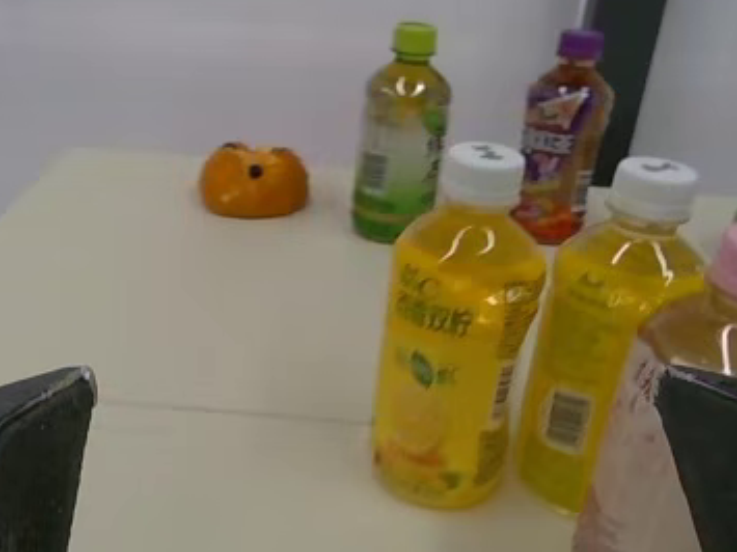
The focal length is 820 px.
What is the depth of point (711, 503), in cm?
9.0
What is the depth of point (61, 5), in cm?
81.1
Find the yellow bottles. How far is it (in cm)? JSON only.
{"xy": [459, 335], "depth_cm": 31.2}
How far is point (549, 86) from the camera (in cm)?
57.9
